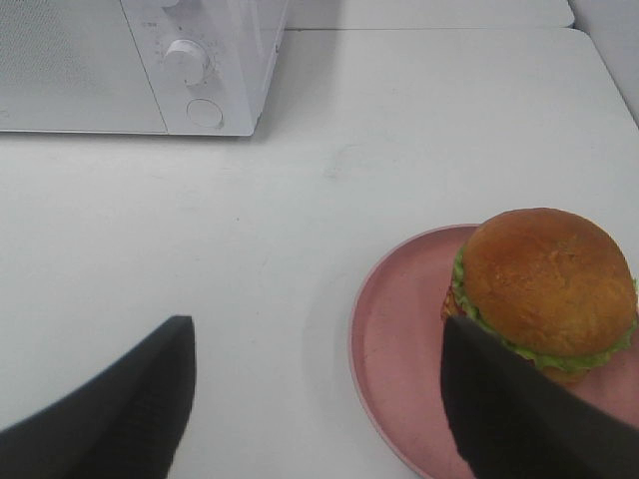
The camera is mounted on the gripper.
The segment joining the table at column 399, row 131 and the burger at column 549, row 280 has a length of 29.4 centimetres.
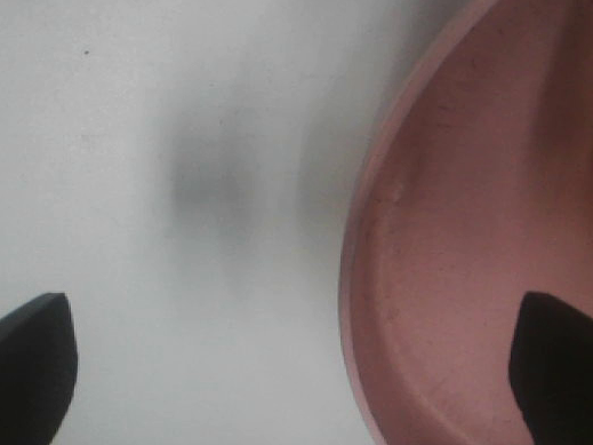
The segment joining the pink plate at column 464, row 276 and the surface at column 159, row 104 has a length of 10.6 centimetres.
